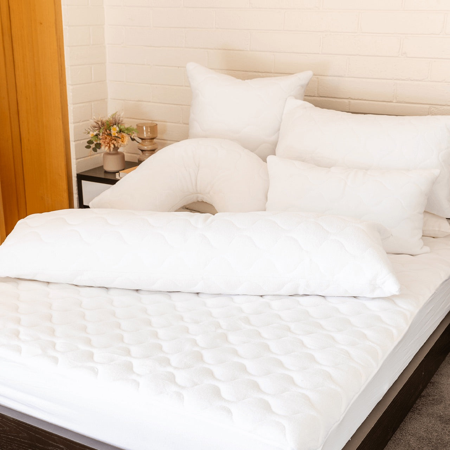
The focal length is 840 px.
> Distance of the flower arrangement from the lens?
a. 7.3 feet
b. 2.5 feet
c. 12.5 feet
d. 4.3 feet
c. 12.5 feet
> How far is the nightstand seen at <95, 183> from the flower arrangement seen at <109, 133>?
a. 1.7 feet
b. 3.3 feet
c. 0.8 feet
d. 0.4 feet
c. 0.8 feet
> Tell me the distance from the viewpoint to the nightstand.
a. 12.8 feet
b. 8.7 feet
c. 18.9 feet
d. 27.8 feet
a. 12.8 feet
